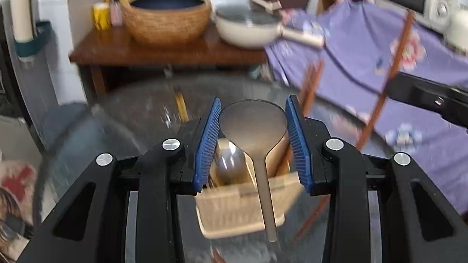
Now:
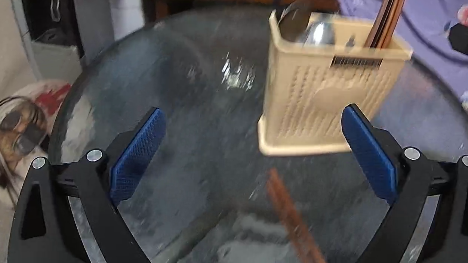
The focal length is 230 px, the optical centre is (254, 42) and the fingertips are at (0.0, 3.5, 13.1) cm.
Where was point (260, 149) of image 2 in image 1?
[203, 234]
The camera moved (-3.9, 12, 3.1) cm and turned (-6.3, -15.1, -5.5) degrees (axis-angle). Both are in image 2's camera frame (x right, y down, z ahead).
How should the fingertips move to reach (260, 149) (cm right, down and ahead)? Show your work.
Match in image 1: (203, 234)
Lens distortion: too large to triangulate
Depth ≈ 26.4 cm
Right of the camera ≈ 0.8 cm
Down from the camera ≈ 13.4 cm
From the fingertips = (right, down, depth) − fingertips = (0.8, 13.4, 26.4) − (0.0, 3.5, 13.1) = (0.8, 9.9, 13.3) cm
Between the fingers? no
